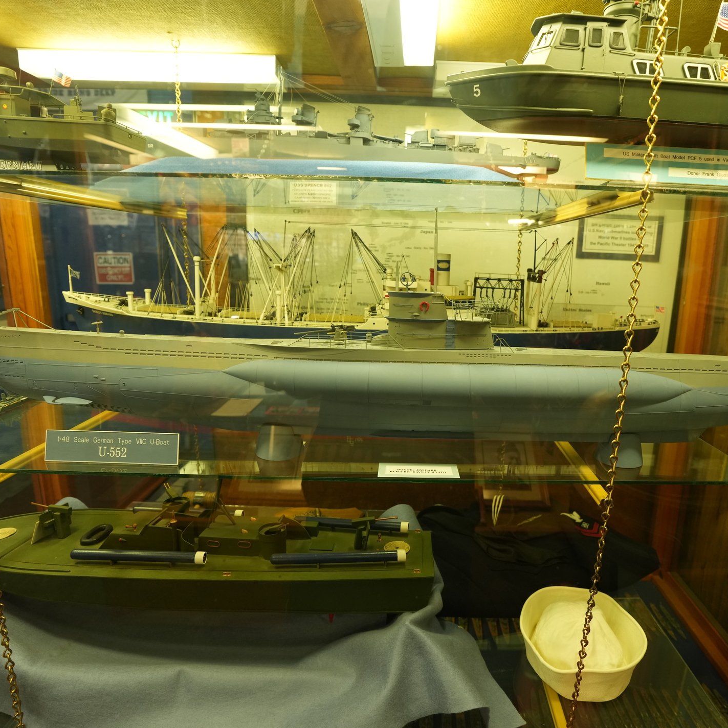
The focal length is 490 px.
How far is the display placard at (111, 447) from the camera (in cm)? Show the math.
Edges: (45, 445), (178, 449)
Actual span ≈ 18.8 cm
Span in pixels = sqrt((178 - 45)^2 + (449 - 445)^2) = 133 px
Distance = focal length * actual span / span in pixels = 490 * 18.8 / 133 = 69.3 cm
